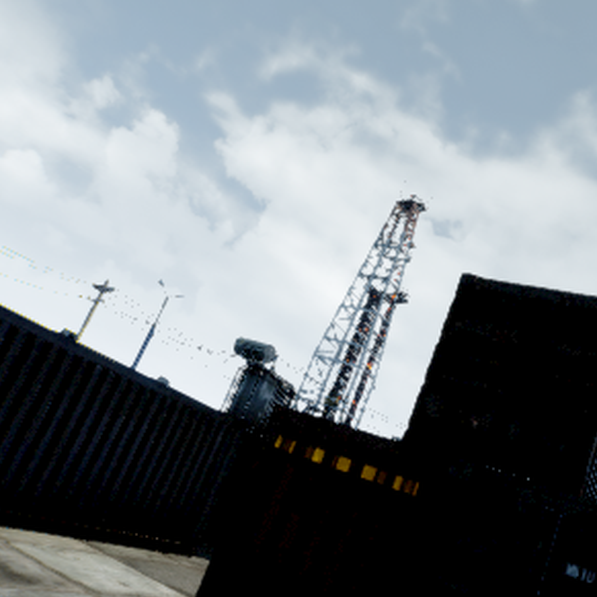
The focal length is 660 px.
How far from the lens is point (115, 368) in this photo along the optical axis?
38.7 ft

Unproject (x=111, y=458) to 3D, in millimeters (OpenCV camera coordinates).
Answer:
(-3193, 2941, 12031)

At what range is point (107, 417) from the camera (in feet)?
38.8

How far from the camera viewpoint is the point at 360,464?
7.84 m

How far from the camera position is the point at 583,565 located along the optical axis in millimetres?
6006

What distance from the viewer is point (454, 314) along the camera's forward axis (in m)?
9.83

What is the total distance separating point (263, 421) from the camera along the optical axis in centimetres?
2982

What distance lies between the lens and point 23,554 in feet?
30.3

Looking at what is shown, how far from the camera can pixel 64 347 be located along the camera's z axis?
11.0m

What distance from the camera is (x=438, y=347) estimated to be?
9661 mm
